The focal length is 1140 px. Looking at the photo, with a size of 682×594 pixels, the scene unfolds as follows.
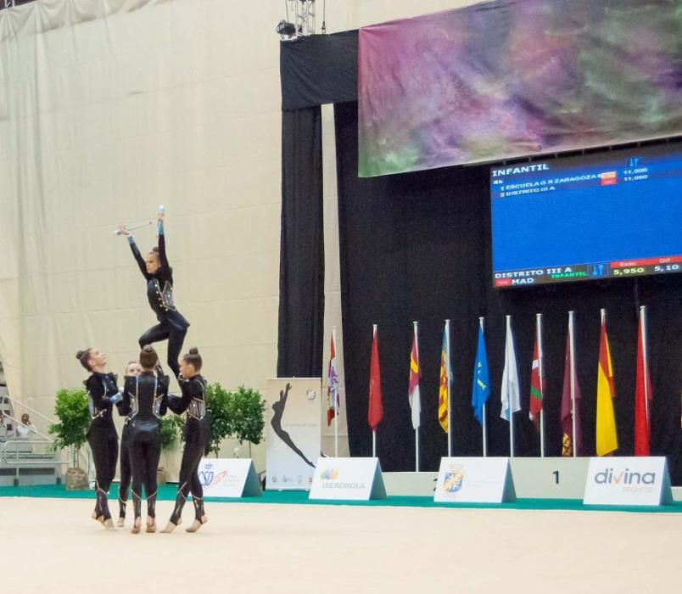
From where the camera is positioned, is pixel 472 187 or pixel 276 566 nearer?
pixel 276 566

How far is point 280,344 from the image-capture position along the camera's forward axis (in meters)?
16.0

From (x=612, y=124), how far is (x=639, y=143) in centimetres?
43

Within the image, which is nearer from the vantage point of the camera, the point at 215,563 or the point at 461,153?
the point at 215,563

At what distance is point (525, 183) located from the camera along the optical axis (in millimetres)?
14320

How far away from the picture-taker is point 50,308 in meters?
19.8

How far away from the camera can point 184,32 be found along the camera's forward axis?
18703 millimetres

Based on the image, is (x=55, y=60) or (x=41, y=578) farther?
(x=55, y=60)

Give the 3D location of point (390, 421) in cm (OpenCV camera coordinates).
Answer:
(68, 171, 1566)

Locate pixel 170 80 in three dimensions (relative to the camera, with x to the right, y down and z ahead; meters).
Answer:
(-2.80, -3.57, 18.73)

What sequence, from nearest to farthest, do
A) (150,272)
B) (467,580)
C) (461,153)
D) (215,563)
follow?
(467,580)
(215,563)
(150,272)
(461,153)

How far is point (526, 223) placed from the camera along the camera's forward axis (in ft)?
46.8

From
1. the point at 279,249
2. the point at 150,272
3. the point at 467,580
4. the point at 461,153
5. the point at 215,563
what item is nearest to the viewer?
the point at 467,580

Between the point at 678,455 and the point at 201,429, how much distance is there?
7.23 meters

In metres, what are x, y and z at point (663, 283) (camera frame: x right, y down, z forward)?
(3.92, -0.16, 13.84)

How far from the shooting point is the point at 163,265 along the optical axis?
873 centimetres

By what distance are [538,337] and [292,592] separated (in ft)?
32.0

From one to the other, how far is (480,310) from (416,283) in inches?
41.0

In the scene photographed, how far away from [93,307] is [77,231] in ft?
4.51

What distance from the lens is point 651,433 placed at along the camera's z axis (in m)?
13.7

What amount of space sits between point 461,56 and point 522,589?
10924mm

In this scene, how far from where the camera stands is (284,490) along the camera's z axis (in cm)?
1523

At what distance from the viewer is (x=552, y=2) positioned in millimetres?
14109
